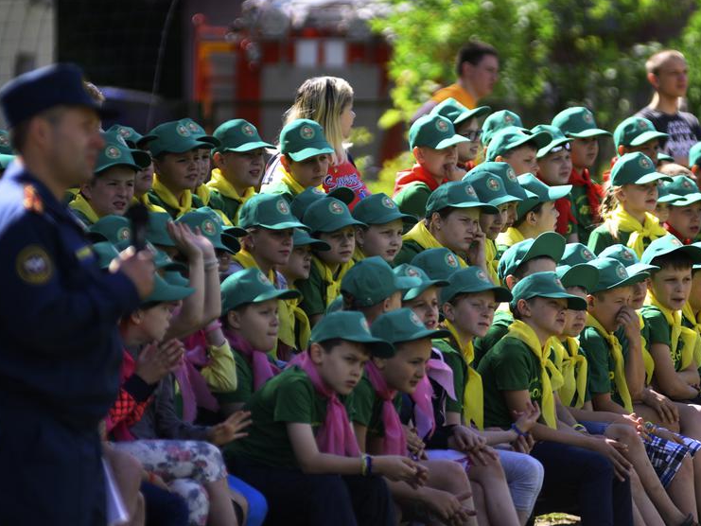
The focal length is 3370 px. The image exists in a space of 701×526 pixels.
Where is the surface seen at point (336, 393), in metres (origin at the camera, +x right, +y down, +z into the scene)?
(-0.05, 0.48, 12.43)

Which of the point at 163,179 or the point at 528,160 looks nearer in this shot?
the point at 163,179

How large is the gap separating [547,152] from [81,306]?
10329mm

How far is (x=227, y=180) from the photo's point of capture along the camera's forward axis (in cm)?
1633

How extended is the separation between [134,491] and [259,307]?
7.13 feet

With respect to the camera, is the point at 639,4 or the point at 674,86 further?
the point at 639,4

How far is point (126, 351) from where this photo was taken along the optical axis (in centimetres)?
1160

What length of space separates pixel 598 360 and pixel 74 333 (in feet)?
22.2

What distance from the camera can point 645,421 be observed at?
48.5ft

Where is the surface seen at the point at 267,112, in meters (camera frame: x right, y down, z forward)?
(-1.03, -1.87, 41.83)

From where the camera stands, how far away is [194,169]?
15315 mm

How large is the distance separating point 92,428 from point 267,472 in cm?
362

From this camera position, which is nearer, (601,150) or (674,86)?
(674,86)

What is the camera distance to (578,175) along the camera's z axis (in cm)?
1947

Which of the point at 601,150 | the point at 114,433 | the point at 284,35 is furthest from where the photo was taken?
the point at 284,35

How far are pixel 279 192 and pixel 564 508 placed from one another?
2.21 meters

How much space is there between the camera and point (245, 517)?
11819 millimetres

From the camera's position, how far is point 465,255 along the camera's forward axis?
51.9 ft

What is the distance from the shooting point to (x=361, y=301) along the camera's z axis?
44.1 feet

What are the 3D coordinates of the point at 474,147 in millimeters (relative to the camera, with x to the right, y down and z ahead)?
(683, -639, 18561)

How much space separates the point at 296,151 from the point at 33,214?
7678mm

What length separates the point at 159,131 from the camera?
15.3 metres

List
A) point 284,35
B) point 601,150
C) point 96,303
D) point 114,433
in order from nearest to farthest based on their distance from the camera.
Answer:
point 96,303 → point 114,433 → point 601,150 → point 284,35
